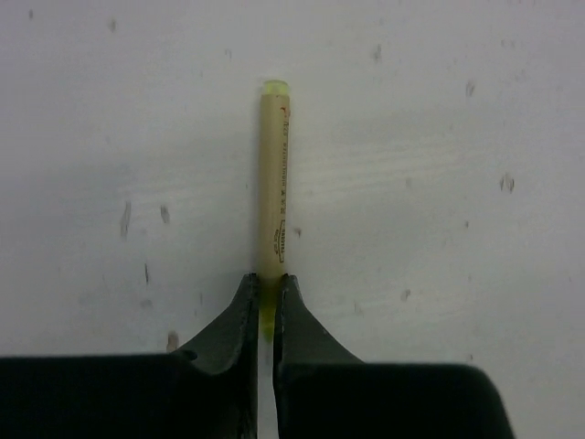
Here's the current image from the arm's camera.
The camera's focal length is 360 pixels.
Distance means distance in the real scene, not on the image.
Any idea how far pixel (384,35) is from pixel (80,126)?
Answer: 127 mm.
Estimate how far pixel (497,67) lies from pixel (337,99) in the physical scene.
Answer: 72 mm.
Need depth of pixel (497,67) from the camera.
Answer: 152 mm.
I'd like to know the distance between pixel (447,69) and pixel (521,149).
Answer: 49 mm.
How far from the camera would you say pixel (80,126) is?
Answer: 137 mm.
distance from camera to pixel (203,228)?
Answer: 146 mm.
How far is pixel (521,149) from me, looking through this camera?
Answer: 157 mm.
